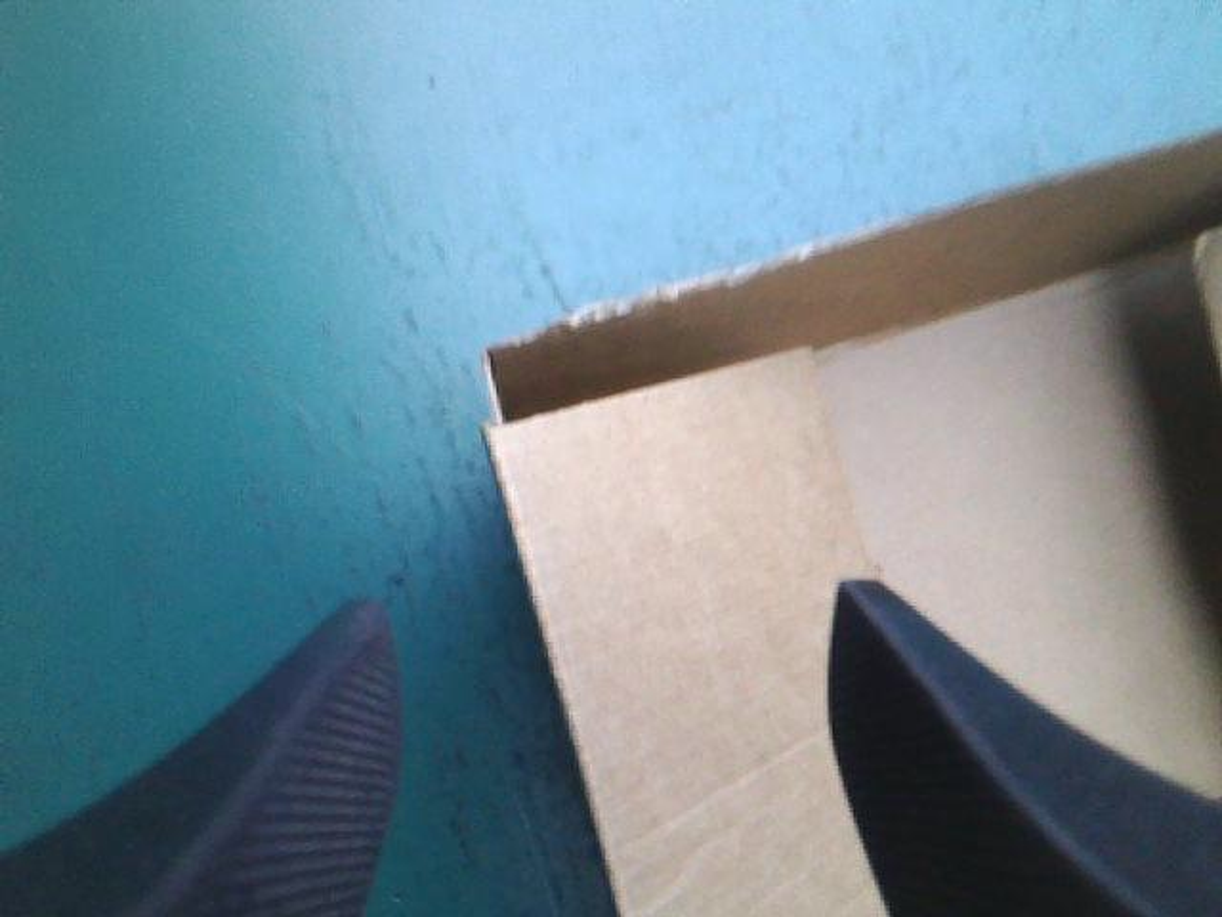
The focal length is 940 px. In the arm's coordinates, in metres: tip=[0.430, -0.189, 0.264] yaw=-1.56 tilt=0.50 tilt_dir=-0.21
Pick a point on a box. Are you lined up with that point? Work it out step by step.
Box: pixel (961, 405)
Spot straight below the gripper: (570, 611)
Offset right in the picture ~ 0.136 m
Offset up in the picture ~ 0.054 m
Picture right, in the arm's axes = (cos(yaw), sin(yaw)) = (cos(-1.56), sin(-1.56)) = (0.011, -1.000)
Picture up, in the arm's axes = (-sin(yaw), cos(yaw)) = (1.000, 0.011)
Move = offset right * picture right + offset up * picture up = 0.136 * (0.011, -1.000) + 0.054 * (1.000, 0.011) = (0.055, -0.135) m
Goal = tip + move = (0.430, -0.189) + (0.055, -0.135) = (0.485, -0.324) m
Distance to move = sqrt(0.055**2 + (-0.135)**2) = 0.146 m
Lined up (within 0.02 m)? 0.146 >= 0.02, so no
